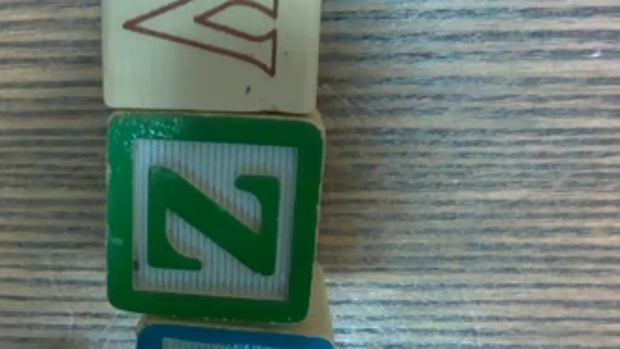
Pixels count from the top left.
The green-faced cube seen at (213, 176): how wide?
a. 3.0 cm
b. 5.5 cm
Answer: a
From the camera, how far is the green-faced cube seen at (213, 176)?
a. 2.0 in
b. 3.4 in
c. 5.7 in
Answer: b
